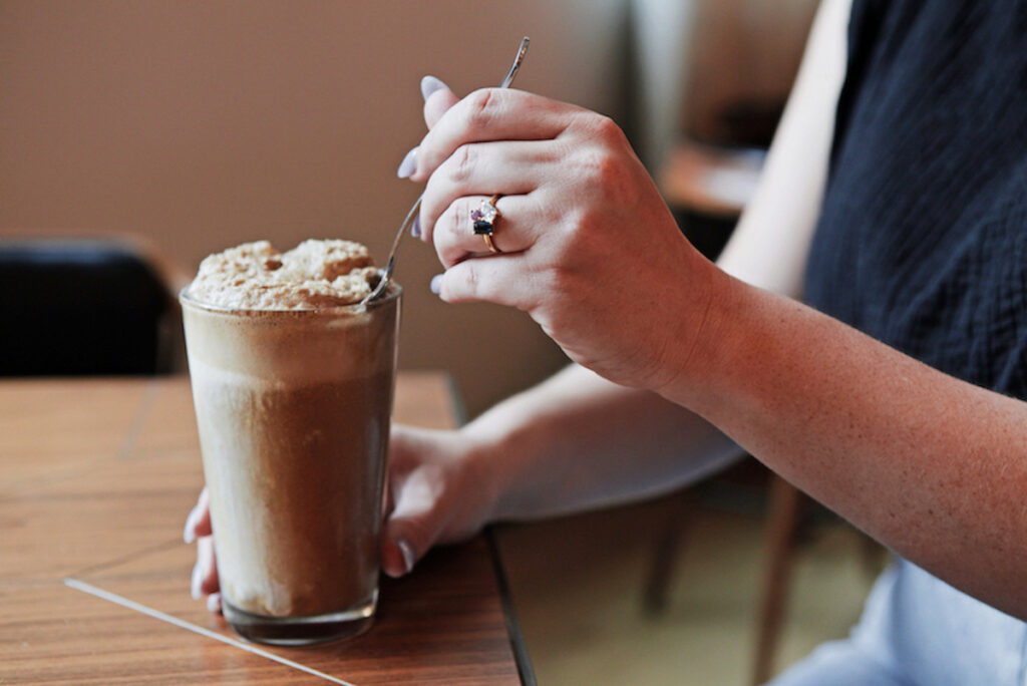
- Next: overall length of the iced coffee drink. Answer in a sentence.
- It comes to about 15.9 centimetres.
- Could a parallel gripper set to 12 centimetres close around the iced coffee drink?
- Yep
